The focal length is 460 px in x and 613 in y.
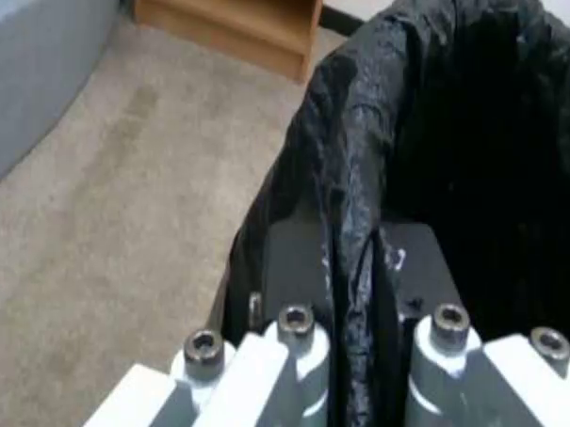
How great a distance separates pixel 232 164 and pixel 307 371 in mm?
750

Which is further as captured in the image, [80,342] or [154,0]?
[154,0]

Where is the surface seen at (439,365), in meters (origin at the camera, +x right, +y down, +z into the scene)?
(0.025, 0.019, 0.074)

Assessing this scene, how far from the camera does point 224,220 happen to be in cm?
71.8

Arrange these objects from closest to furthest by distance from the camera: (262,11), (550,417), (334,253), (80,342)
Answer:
(550,417), (334,253), (80,342), (262,11)

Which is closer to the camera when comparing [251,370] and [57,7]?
[251,370]

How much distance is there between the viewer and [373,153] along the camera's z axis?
111mm

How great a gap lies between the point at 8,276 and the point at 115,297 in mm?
122

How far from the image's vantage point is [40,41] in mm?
652

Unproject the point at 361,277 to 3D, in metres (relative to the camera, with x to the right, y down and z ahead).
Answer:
(0.016, 0.010, 0.096)

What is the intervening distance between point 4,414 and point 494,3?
19.89 inches

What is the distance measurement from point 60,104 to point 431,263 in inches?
30.55

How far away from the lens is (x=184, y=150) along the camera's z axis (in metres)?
0.803

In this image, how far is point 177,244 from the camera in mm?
661

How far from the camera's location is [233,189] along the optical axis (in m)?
0.769

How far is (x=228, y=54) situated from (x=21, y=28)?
0.508m

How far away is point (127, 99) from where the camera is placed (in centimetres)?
84.8

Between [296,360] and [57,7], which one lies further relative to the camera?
[57,7]

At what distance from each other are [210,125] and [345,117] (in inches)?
30.58

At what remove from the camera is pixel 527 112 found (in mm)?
191

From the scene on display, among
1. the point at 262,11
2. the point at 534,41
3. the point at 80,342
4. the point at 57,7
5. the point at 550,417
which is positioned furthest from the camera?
the point at 262,11

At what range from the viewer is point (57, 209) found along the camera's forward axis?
25.31 inches

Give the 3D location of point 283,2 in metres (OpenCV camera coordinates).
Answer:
(-0.001, -0.405, 1.177)
